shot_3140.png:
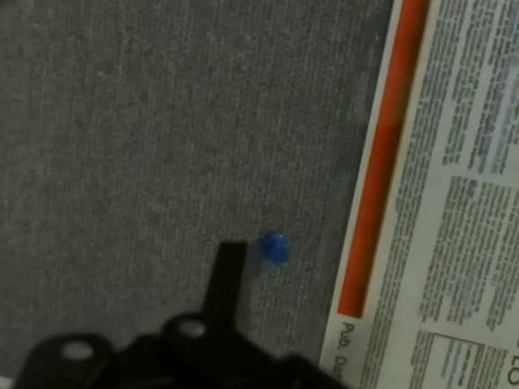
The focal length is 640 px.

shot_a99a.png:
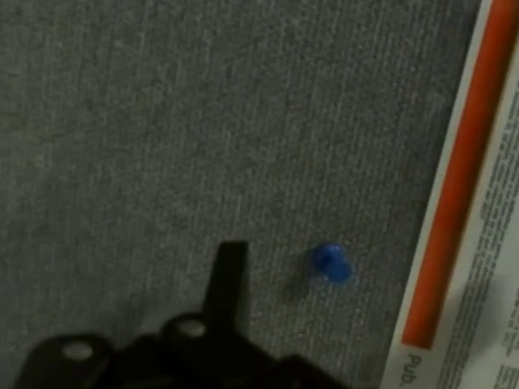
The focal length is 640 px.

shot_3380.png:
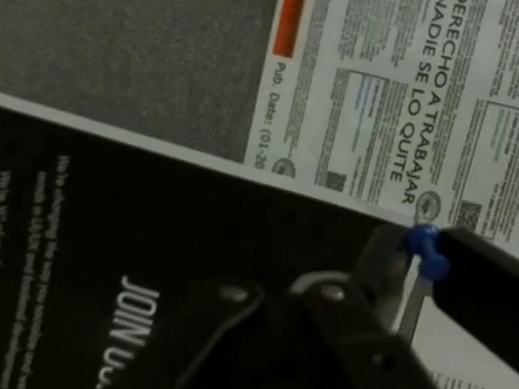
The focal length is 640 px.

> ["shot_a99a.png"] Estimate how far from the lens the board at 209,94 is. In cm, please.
19.0 cm
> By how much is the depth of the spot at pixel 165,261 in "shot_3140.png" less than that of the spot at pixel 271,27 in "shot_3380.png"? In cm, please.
4.6 cm
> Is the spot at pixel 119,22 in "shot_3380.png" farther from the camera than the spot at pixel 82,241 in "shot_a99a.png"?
yes
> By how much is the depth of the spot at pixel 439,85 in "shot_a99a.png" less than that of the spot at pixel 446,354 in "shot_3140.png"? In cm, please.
6.0 cm
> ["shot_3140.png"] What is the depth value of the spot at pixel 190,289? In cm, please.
25.2 cm
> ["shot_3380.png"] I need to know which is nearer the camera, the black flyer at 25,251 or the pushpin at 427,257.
the pushpin
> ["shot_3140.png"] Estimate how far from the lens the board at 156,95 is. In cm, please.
23.6 cm
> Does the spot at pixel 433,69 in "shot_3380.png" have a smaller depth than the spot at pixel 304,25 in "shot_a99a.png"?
no
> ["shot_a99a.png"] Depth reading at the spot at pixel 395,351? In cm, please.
19.8 cm
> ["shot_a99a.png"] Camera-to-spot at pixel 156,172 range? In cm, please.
19.9 cm
